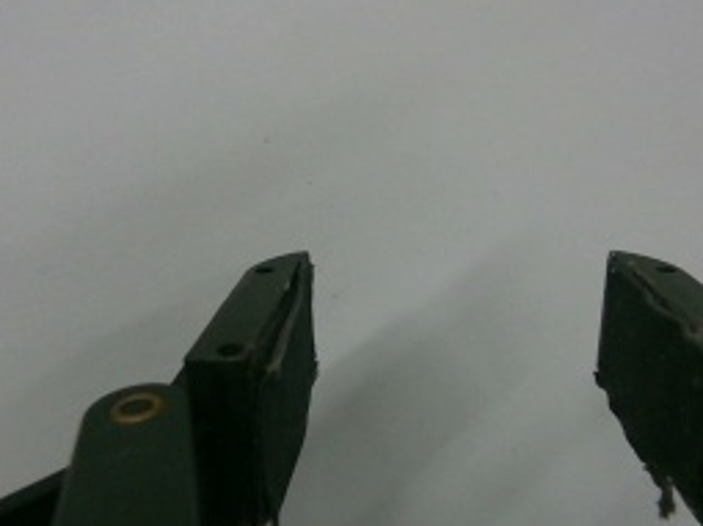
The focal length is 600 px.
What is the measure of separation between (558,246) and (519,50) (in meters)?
0.07

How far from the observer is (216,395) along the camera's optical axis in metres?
0.07

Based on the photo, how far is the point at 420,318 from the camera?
139 millimetres

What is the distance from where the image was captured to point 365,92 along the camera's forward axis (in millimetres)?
168

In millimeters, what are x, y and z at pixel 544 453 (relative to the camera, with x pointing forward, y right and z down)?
(127, 42, 41)

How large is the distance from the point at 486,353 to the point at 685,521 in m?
0.06

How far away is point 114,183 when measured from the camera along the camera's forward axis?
0.15 meters

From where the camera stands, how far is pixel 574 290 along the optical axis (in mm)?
144

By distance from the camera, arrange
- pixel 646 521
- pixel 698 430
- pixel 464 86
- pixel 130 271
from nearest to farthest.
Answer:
pixel 698 430, pixel 646 521, pixel 130 271, pixel 464 86

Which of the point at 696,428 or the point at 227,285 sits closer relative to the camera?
the point at 696,428

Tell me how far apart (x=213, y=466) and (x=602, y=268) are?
111 mm

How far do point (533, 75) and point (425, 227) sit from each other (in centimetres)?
6.4

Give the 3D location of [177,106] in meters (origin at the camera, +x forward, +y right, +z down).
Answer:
(0.163, -0.046, -0.042)

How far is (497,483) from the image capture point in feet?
0.41

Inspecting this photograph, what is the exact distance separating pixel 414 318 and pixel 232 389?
74mm

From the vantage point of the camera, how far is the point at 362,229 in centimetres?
14.9

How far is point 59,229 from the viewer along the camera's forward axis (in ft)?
0.48

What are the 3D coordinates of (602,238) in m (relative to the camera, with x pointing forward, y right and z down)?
(0.151, 0.066, -0.006)

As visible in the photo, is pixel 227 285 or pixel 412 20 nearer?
pixel 227 285

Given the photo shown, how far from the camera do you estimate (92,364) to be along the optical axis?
0.13 meters

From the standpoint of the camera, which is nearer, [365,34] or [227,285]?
[227,285]

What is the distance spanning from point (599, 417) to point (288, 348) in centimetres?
8.3

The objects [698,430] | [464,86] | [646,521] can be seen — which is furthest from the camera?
[464,86]
